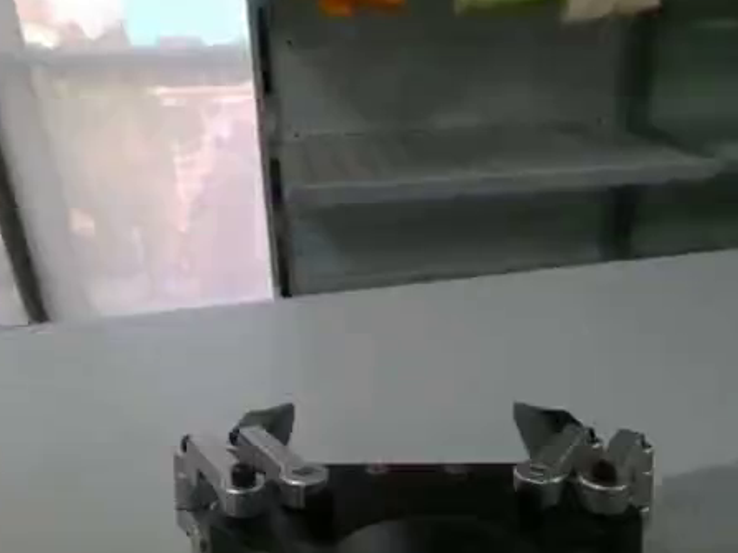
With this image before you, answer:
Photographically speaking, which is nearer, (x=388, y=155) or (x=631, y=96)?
(x=388, y=155)

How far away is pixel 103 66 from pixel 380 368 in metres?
1.36

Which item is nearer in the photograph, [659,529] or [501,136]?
[659,529]

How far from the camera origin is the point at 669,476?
0.27 meters

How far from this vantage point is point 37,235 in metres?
1.51

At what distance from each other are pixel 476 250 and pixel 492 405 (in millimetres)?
1184

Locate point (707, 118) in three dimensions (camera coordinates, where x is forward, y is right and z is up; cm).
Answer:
(143.4, 90.1, 42.2)

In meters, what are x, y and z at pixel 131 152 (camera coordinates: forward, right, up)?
(1.460, -0.635, 0.331)

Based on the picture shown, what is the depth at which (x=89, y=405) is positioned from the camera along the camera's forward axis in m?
0.32

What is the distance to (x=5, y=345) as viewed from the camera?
15.10 inches

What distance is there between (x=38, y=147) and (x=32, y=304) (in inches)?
18.19

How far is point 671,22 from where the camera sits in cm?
129.7

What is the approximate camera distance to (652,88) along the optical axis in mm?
1349

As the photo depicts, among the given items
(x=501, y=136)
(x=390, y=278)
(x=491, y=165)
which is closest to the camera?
(x=491, y=165)

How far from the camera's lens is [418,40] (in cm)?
126.5

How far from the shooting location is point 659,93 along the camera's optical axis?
4.417 feet

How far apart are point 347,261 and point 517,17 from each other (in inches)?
28.26

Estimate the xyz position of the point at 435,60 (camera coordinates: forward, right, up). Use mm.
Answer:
(1292, 157, 513)

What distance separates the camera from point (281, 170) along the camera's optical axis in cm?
85.0

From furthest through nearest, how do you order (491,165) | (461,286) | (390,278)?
(390,278)
(491,165)
(461,286)

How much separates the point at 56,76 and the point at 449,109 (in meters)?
0.99

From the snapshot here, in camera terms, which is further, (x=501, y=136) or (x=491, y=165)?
(x=501, y=136)

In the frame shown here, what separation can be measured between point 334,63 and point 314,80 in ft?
0.19
